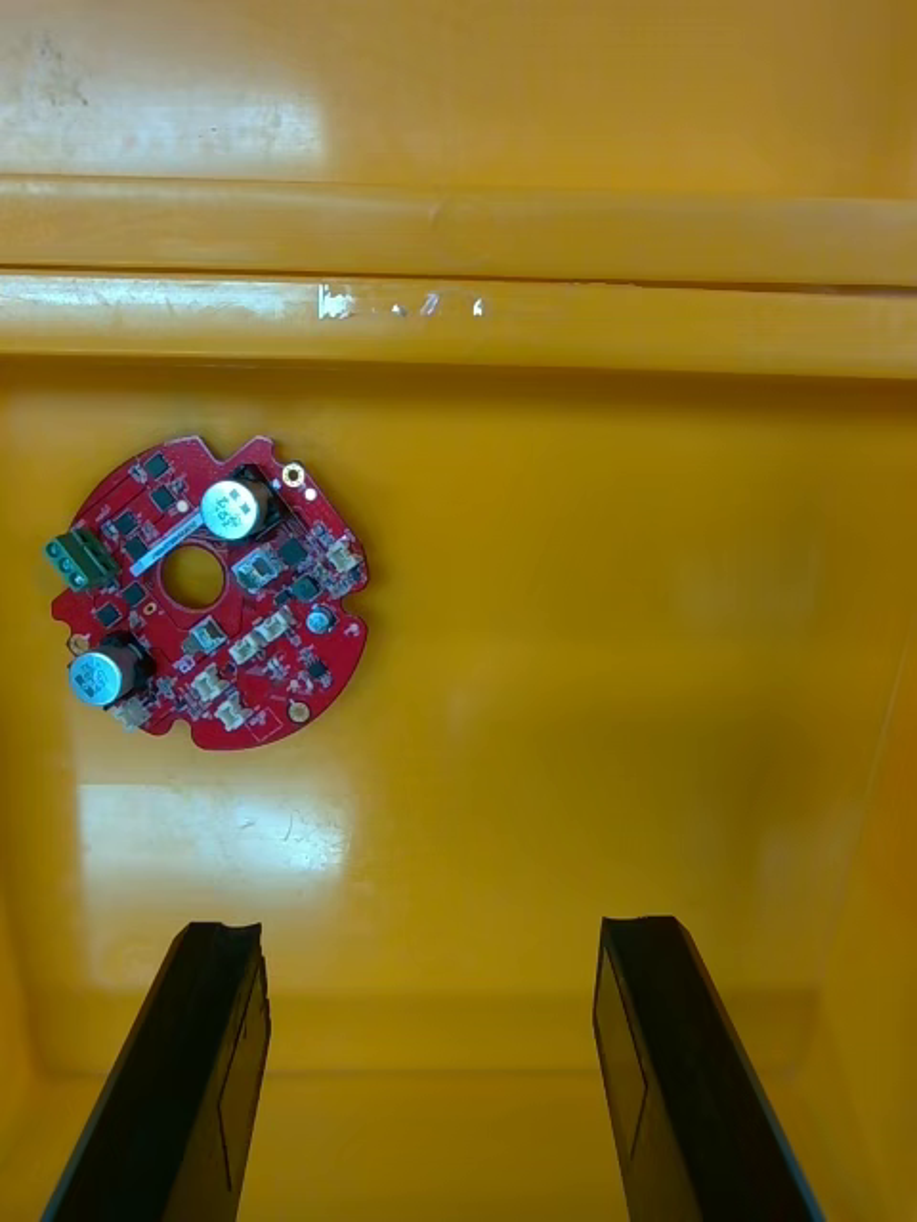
the circuit board aperture needed:
8.5 cm
depth to the circuit board:
21.8 cm
